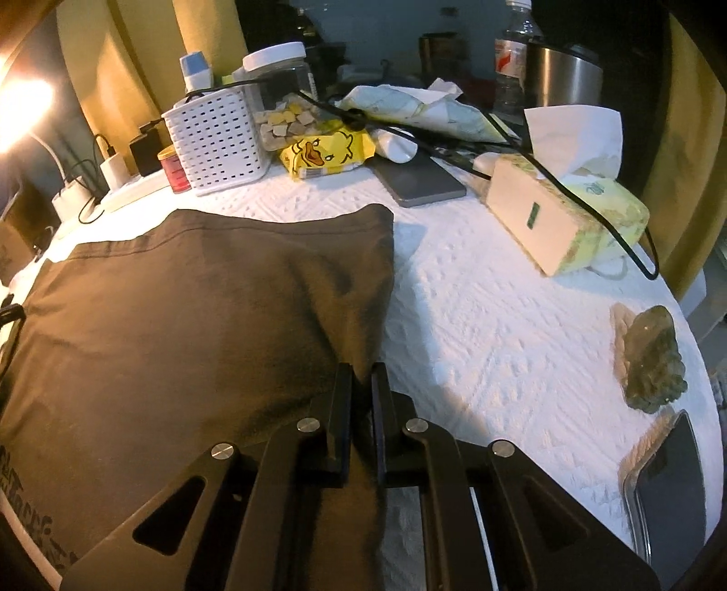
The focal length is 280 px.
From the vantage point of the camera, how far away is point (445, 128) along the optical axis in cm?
23.1

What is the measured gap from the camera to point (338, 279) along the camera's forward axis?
15.5cm

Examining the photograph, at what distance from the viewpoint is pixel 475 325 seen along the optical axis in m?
0.14

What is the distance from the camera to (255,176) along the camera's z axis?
10.72 inches

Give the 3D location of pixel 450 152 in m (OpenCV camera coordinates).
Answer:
(0.096, -0.151, 0.256)

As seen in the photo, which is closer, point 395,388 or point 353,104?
point 395,388

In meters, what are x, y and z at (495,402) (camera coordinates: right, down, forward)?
(0.063, 0.049, 0.113)

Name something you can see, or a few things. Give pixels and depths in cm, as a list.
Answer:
- white perforated plastic basket (218,137): 22.8 cm

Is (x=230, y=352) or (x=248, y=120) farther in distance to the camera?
(x=248, y=120)

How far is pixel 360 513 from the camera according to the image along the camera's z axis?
8.3 centimetres

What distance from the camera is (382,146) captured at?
0.761 feet

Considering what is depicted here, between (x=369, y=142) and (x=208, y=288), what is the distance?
19.0 cm

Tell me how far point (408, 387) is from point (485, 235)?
0.12 m

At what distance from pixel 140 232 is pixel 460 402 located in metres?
0.35

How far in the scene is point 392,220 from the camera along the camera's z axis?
0.19m

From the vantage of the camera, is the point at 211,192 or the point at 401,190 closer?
the point at 401,190

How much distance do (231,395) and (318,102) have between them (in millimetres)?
258

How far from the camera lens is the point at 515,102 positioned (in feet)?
0.76
